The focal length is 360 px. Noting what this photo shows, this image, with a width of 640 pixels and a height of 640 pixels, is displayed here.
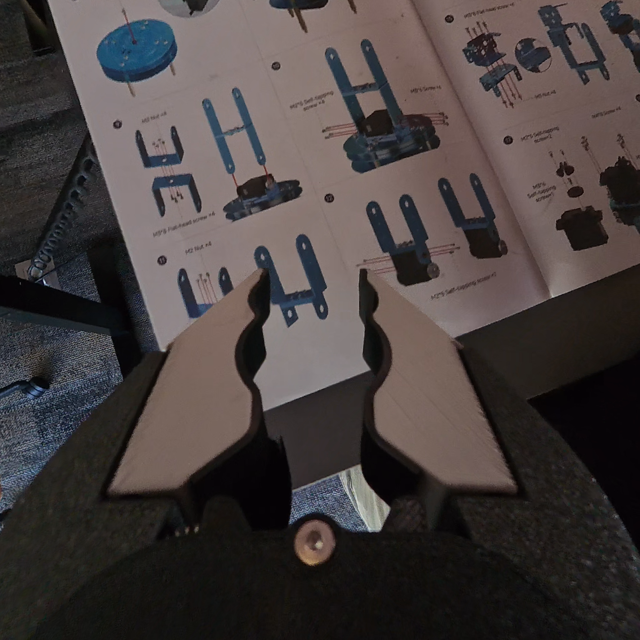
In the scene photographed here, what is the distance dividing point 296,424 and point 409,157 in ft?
0.515

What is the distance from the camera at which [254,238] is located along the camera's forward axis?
19.4cm

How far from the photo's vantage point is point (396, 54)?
8.15 inches

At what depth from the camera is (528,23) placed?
0.220m

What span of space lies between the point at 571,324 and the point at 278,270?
164 mm

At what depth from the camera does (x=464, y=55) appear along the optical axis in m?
0.214

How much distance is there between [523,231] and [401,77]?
0.371ft

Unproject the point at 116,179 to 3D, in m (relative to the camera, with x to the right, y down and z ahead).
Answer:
(-0.113, -0.078, 0.199)

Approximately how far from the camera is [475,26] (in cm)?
21.6

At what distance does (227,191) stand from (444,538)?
0.190 m

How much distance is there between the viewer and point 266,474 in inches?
7.07

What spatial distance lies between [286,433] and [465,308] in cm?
11.4

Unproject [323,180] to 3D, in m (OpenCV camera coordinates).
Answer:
(0.002, -0.077, 0.197)

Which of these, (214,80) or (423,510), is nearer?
(423,510)

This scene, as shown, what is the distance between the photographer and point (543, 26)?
0.221 meters

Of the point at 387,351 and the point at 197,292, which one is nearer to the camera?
the point at 387,351

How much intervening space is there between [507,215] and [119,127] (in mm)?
225

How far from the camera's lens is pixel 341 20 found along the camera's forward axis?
206mm

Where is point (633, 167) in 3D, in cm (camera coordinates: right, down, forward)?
(18.6, -9.1, 21.3)

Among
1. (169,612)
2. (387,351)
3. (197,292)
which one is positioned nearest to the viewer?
(169,612)

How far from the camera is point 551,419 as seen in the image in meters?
0.200

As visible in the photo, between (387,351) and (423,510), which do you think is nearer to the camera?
(423,510)

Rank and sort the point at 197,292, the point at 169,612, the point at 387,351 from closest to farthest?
1. the point at 169,612
2. the point at 387,351
3. the point at 197,292
